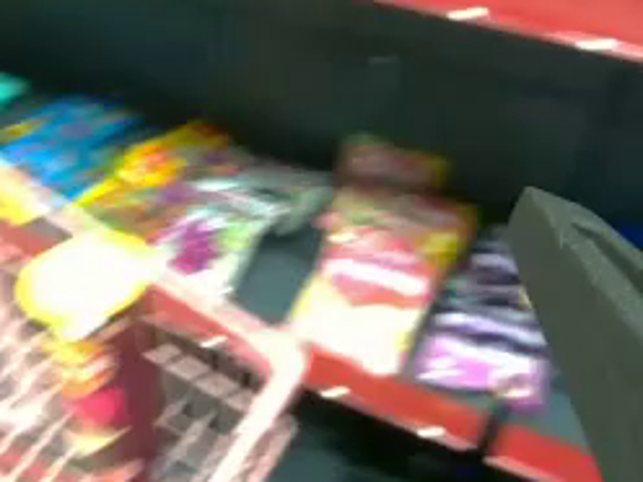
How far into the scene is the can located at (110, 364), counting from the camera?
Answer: 0.469 meters
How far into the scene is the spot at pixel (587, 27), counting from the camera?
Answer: 0.551 meters
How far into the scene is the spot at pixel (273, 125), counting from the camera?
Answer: 1.025 meters
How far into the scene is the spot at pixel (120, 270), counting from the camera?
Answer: 0.464 meters
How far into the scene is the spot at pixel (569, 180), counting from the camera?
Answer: 0.966 meters
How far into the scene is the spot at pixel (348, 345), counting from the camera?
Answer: 0.819 meters
